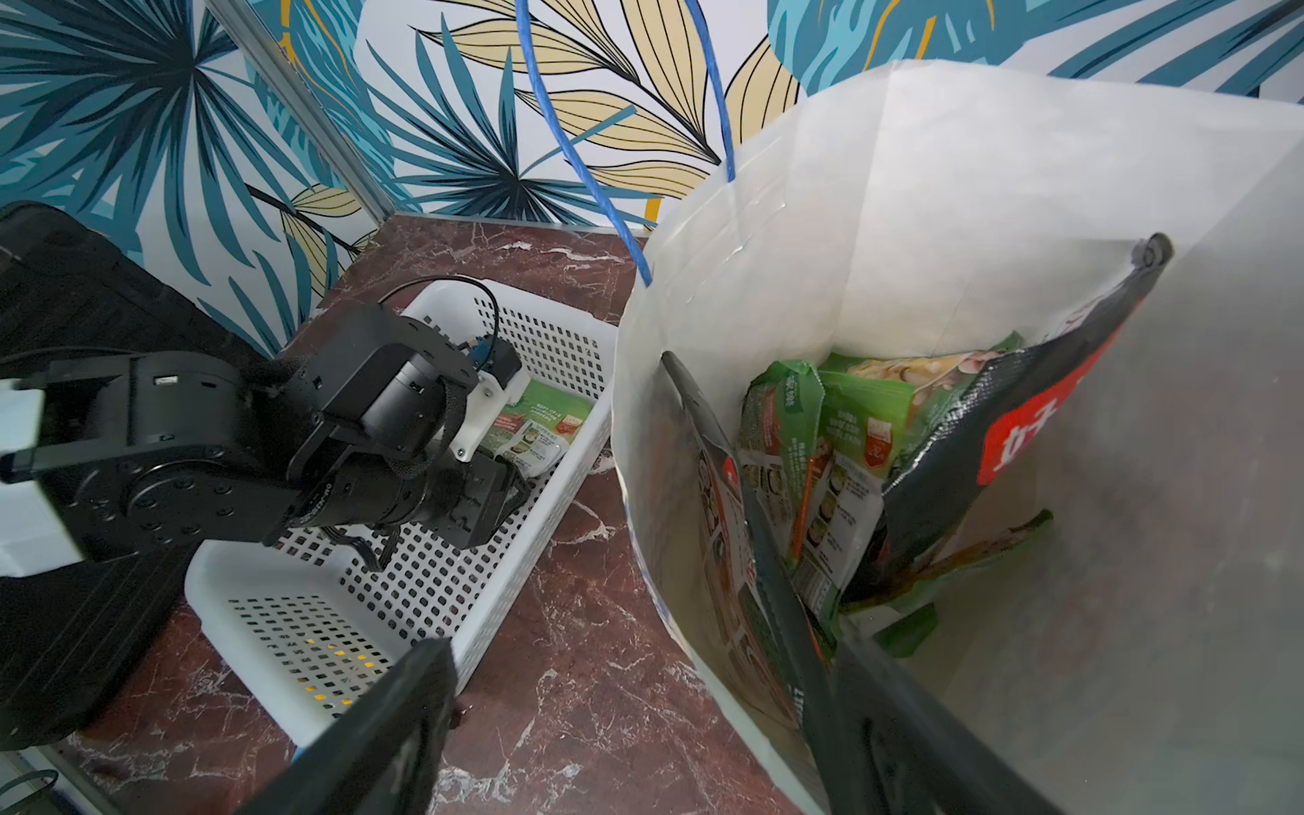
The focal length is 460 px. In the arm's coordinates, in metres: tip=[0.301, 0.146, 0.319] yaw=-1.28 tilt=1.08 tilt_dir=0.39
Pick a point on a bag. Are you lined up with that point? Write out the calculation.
Bag: pixel (918, 213)
Going straight down, the gripper lands at: (718, 722)
Gap right in the image ≈ 0.158 m
Gap up in the image ≈ 0.244 m
Image right, in the arm's axes = (cos(yaw), sin(yaw)) = (cos(-1.28), sin(-1.28)) = (0.287, -0.958)
Image up, in the arm's axes = (-sin(yaw), cos(yaw)) = (0.958, 0.287)
Move = gap right × image right + gap up × image up = 0.158 × (0.287, -0.958) + 0.244 × (0.958, 0.287) = (0.279, -0.081) m
Target = tip + move = (0.301, 0.146) + (0.279, -0.081) = (0.580, 0.065) m
Distance to move = √(0.279² + (-0.081)²) = 0.291 m
Lined up (within 0.02 m)? 0.291 ≥ 0.02, so no
